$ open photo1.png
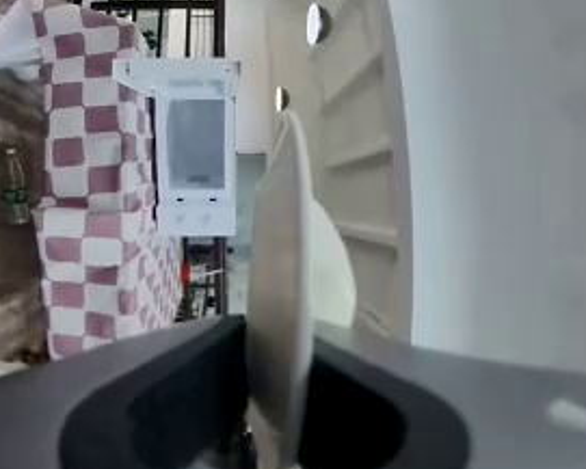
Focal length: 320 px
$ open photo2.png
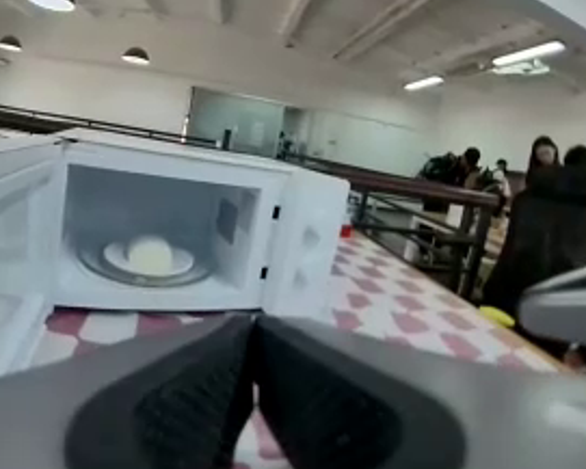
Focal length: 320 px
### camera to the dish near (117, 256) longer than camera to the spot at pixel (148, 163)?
yes

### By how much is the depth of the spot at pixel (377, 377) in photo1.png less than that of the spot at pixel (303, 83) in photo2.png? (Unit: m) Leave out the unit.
4.98

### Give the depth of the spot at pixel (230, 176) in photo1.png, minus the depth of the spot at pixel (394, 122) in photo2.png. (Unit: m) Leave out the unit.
-4.54

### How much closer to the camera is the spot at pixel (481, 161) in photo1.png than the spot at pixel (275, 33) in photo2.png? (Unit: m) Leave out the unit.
2.46

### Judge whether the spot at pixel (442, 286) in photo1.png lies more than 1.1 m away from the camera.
yes

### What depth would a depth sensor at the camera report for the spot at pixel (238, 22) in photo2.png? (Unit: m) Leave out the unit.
4.52

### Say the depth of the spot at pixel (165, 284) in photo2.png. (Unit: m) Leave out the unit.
0.50

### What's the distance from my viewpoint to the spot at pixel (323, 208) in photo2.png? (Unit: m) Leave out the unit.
0.53

